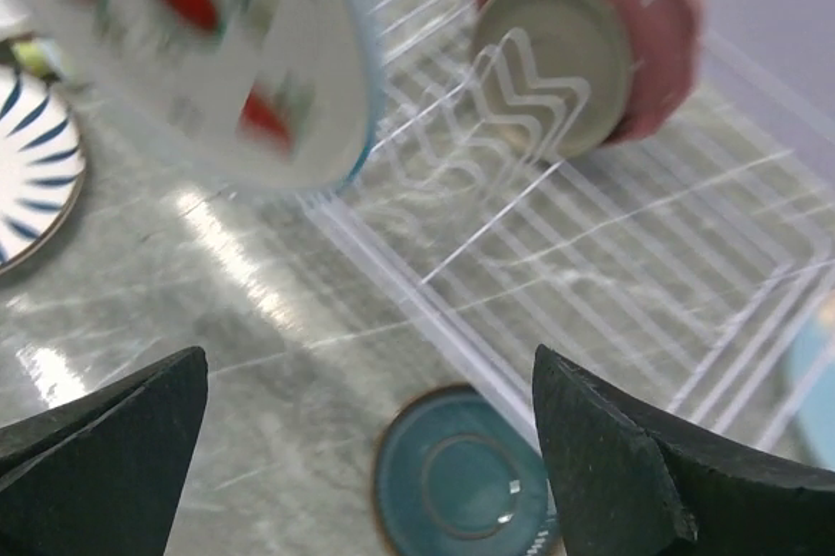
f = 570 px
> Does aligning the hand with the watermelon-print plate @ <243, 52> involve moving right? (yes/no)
No.
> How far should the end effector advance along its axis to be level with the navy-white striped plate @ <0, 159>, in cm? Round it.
About 28 centimetres along the axis.
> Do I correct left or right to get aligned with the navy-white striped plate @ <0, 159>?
Pretty sure it's left.
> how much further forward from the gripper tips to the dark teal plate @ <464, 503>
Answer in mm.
55 millimetres along the approach axis.
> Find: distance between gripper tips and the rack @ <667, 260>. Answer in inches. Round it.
approx 16 inches
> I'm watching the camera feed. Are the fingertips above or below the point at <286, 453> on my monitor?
In the photo, the fingertips are above the point at <286, 453>.
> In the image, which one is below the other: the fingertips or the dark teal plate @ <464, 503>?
In the image, the dark teal plate @ <464, 503> is below the fingertips.
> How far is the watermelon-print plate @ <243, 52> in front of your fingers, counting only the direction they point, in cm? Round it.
The watermelon-print plate @ <243, 52>: 13 centimetres.
